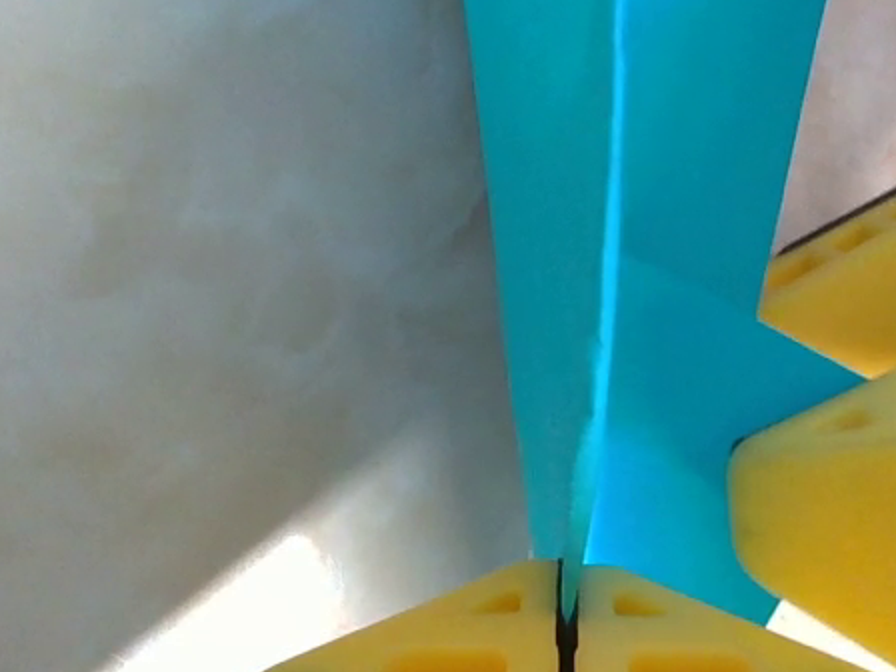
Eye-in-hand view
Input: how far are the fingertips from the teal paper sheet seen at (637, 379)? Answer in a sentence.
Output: It measures 3 centimeters.
